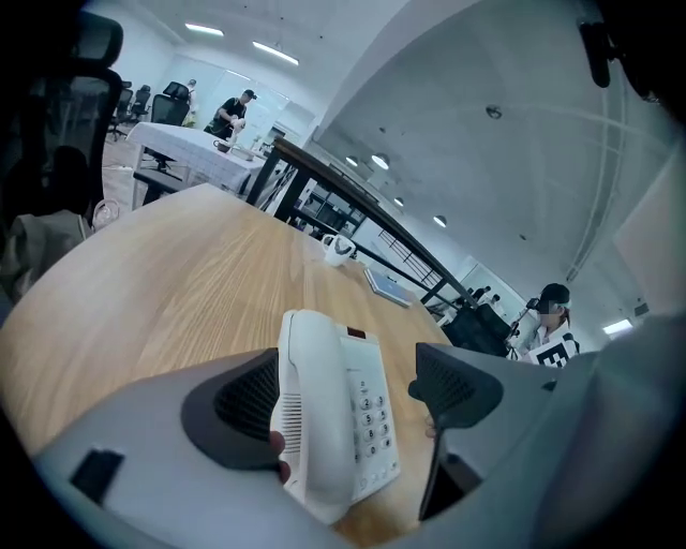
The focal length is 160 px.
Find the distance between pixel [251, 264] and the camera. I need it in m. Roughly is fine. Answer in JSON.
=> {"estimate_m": 0.31}
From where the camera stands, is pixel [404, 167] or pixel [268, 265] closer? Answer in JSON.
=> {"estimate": "pixel [268, 265]"}
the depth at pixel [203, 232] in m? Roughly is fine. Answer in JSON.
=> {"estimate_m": 0.27}
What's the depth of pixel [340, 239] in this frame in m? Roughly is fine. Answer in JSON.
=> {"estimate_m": 0.51}
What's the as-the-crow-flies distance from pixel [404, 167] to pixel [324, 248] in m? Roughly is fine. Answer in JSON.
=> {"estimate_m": 5.25}
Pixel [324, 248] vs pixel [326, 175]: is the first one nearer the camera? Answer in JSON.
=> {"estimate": true}
